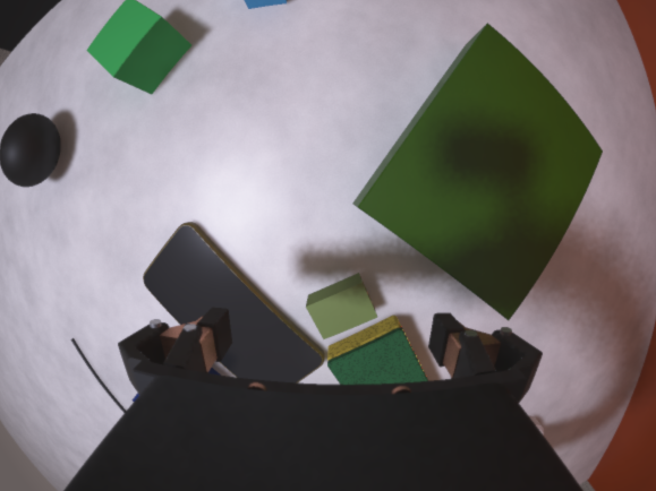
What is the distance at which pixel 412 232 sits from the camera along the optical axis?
15.2 cm

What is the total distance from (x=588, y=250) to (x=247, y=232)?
0.985ft

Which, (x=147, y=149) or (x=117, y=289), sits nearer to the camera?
(x=147, y=149)

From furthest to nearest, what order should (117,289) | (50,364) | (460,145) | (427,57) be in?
(50,364), (117,289), (427,57), (460,145)

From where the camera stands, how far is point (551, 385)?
22.1 cm

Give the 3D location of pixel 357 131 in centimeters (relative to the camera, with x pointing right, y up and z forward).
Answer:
(1.9, 7.5, 17.7)

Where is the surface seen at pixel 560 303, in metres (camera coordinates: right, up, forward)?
(0.215, -0.055, 0.201)

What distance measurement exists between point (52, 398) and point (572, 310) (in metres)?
0.683

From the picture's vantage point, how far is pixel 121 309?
20.7 cm

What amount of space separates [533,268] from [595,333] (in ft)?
0.621

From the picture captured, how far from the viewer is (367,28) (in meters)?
0.161

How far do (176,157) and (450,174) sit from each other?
183mm

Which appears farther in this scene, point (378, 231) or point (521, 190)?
point (378, 231)

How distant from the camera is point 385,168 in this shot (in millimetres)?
145

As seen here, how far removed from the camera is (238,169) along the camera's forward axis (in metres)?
0.183

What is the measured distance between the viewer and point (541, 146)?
139 mm

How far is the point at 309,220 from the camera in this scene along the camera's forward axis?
0.189 m
